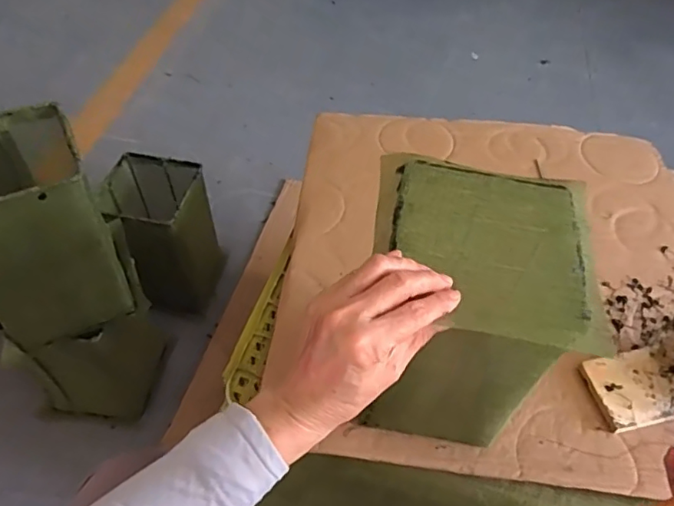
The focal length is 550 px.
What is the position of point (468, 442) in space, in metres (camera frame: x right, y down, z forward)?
(0.133, 0.190, 0.549)

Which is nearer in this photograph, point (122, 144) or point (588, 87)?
point (122, 144)

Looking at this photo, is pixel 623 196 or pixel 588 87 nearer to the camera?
pixel 623 196

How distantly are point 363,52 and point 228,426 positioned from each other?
1.46m

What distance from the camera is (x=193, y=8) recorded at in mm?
1686

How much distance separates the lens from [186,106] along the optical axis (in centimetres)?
135.3

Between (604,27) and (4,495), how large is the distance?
77.82 inches

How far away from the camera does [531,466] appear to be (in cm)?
55.0

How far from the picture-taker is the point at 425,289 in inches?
14.07

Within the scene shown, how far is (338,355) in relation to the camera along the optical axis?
336 millimetres

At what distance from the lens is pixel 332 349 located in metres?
0.34

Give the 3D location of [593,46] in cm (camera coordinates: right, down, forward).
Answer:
(80.2, -64.4, 167.5)

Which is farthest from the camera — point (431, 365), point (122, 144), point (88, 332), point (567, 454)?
point (122, 144)

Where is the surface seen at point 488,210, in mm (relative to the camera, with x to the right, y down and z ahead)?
(118, -33, 423)

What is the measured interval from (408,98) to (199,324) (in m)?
0.86

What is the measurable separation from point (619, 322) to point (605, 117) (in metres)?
0.93

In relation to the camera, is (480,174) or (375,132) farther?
(375,132)

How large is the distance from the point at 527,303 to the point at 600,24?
5.800ft

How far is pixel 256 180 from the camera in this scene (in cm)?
131.3

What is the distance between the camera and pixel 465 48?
5.471ft

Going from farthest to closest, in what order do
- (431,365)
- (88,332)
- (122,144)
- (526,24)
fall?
(526,24) > (122,144) > (88,332) > (431,365)

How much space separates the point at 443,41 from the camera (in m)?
1.70

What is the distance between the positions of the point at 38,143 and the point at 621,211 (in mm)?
763
